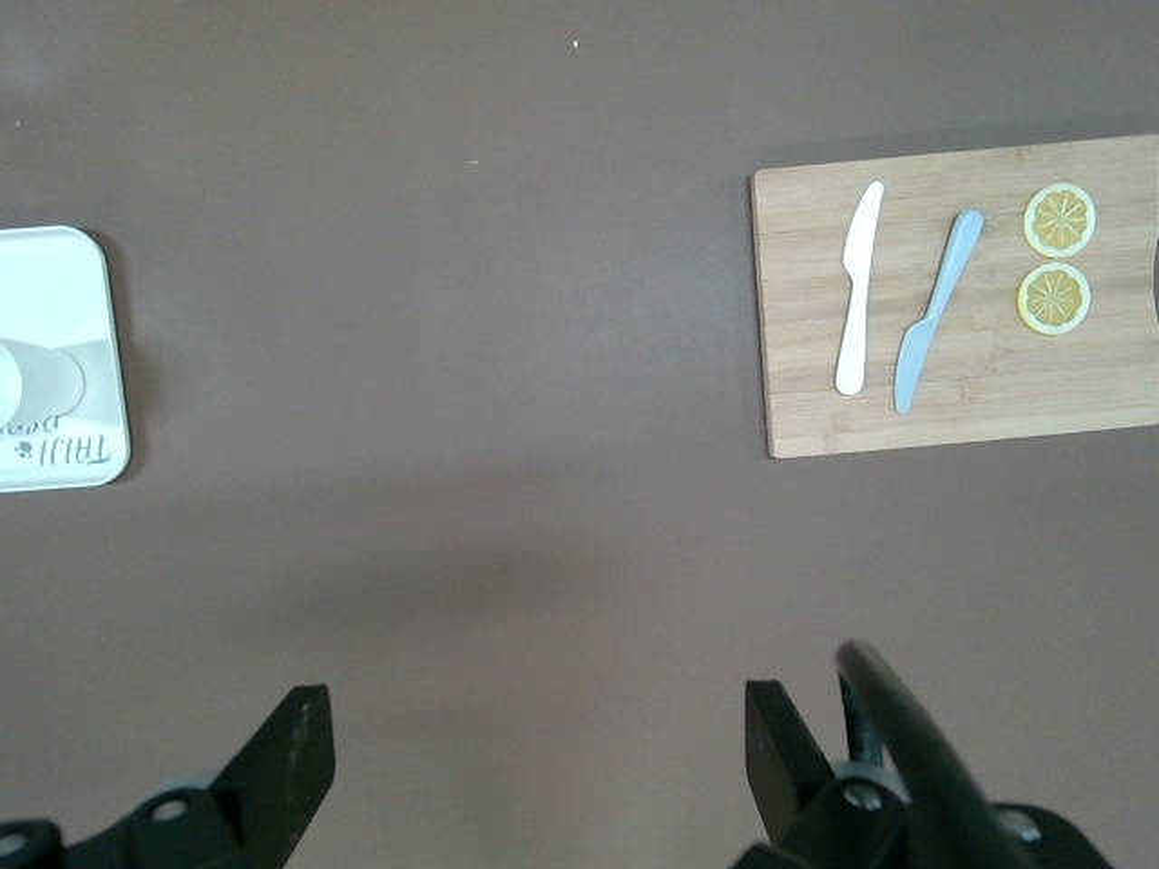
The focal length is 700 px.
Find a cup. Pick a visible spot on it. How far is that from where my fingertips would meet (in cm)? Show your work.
Where the fingertips would meet: at (537, 692), depth ≈ 16.4 cm
Cup: at (42, 379), depth ≈ 56.7 cm
Forward = object depth - fingertip depth = 56.7 - 16.4 = 40.3 cm
Right of the fingertips ≈ -43.1 cm
Down from the fingertips ≈ -10.7 cm
Straight-line distance = √(forward² + right² + down²) = √(40.3² + (-43.1)² + (-10.7)²) = 60.0 cm
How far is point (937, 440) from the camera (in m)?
0.594
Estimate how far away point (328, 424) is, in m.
0.607
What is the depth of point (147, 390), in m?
0.605
